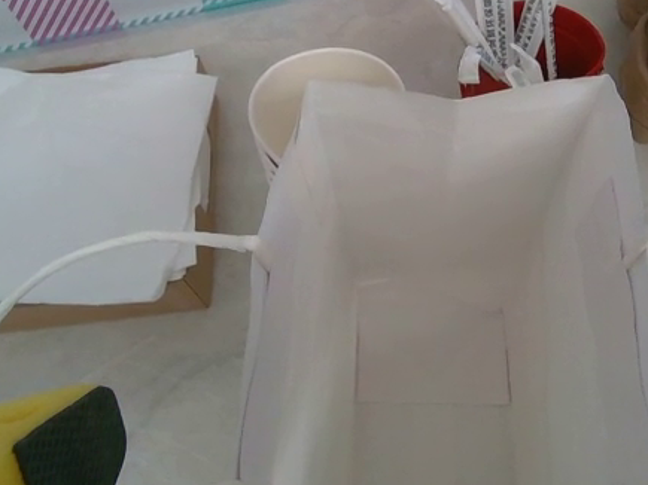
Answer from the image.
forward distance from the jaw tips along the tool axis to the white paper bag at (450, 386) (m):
0.246
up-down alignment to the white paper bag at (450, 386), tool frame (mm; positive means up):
-234
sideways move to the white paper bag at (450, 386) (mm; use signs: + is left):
-33
